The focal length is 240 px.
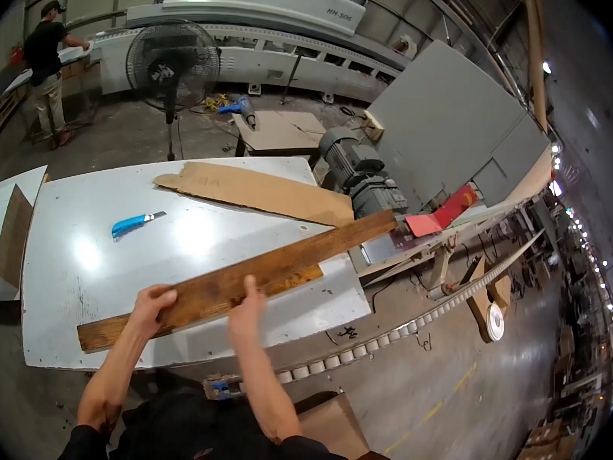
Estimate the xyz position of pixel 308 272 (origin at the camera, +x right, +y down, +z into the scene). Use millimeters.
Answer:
(5, 129, 712)

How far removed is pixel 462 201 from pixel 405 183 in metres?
0.384

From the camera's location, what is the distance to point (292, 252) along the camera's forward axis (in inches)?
22.62

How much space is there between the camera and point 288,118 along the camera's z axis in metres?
1.401

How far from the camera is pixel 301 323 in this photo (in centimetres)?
64.4

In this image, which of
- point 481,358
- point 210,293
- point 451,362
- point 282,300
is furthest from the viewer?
point 481,358

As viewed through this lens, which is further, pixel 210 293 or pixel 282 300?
pixel 282 300

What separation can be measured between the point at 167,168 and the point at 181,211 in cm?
21.3

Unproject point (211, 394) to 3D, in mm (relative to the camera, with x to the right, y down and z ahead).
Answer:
(-195, 347, 381)

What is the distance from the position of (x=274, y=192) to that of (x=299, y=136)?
0.680 meters

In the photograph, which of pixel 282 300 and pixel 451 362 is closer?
pixel 282 300

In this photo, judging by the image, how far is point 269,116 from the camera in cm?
135.5

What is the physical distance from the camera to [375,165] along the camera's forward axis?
1.062m

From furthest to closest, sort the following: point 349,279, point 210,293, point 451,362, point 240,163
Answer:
point 451,362
point 240,163
point 349,279
point 210,293

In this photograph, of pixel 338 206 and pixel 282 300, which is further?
pixel 338 206

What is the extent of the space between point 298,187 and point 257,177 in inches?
6.20

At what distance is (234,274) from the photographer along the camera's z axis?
496 millimetres

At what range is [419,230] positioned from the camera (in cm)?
82.8

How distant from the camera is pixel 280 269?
0.555 m

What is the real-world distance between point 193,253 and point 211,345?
278 millimetres

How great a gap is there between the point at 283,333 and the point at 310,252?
236mm

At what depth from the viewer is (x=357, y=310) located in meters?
0.741

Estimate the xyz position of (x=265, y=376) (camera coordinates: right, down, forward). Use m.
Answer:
(-0.075, 0.276, 0.381)
